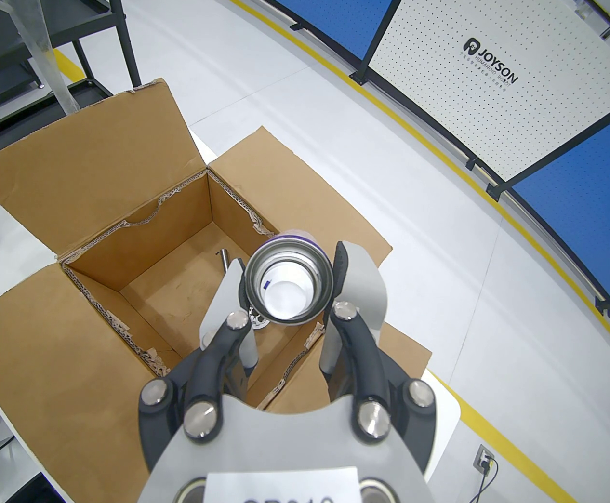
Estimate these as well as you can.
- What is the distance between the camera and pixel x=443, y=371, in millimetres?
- 1152 mm
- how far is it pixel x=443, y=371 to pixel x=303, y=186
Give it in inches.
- 49.6 in
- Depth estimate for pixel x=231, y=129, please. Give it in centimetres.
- 136.4 cm
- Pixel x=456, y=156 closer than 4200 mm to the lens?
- Yep
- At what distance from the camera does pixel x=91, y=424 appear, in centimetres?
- 20.1 cm
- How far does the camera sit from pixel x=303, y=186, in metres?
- 0.368 m
